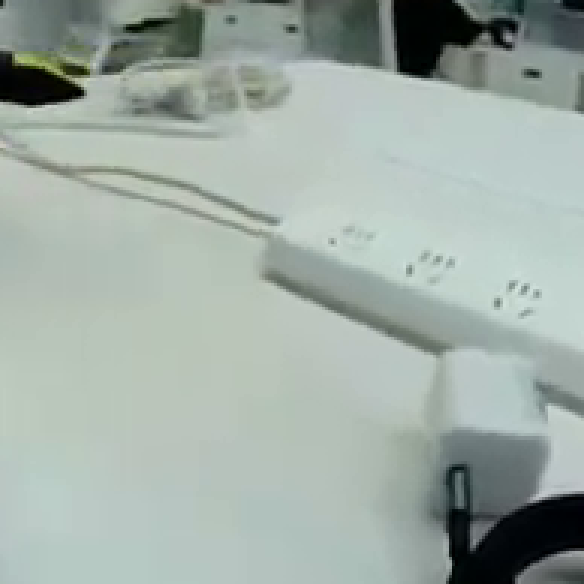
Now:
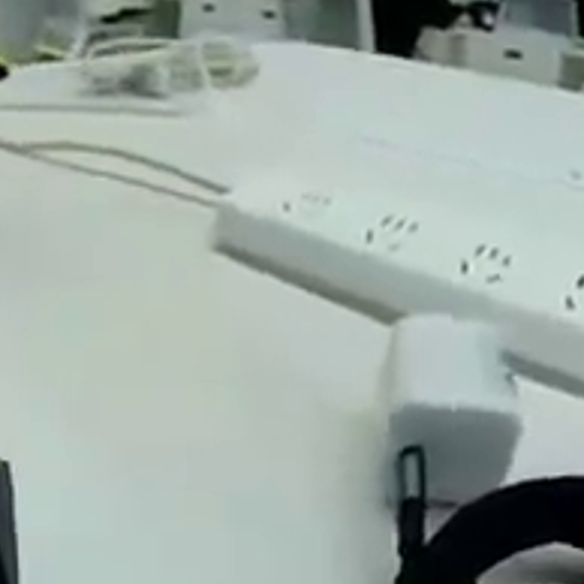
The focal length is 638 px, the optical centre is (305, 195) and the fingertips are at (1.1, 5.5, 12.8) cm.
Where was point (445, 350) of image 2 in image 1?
[487, 380]
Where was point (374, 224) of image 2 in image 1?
[414, 258]
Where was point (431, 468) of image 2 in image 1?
[475, 484]
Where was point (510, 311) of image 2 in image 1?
[544, 344]
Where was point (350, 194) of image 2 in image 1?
[389, 227]
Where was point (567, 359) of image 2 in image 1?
out of view
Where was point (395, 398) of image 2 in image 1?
[443, 423]
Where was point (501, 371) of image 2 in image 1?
[534, 399]
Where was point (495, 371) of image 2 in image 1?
[530, 399]
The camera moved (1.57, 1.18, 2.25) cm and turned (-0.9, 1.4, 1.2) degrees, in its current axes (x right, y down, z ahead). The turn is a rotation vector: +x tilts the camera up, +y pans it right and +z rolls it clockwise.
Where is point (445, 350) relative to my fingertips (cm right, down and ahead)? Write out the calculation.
In image 1: (487, 380)
Lens distortion: too large to triangulate
Estimated depth ≈ 16.6 cm
Right of the camera ≈ 3.8 cm
Down from the camera ≈ 4.2 cm
From the fingertips = (right, down, depth) - fingertips = (3.8, 4.2, 16.6) - (1.1, 5.5, 12.8) = (2.7, -1.3, 3.8) cm
Is that point where the fingertips would close? no
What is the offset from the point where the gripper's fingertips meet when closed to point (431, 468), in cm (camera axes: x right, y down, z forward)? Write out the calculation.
In image 1: (475, 484)
Lens distortion: too large to triangulate
Estimated depth ≈ 15.2 cm
Right of the camera ≈ 3.3 cm
Down from the camera ≈ 7.1 cm
From the fingertips = (right, down, depth) - fingertips = (3.3, 7.1, 15.2) - (1.1, 5.5, 12.8) = (2.2, 1.6, 2.4) cm
Is that point where the fingertips would close? no
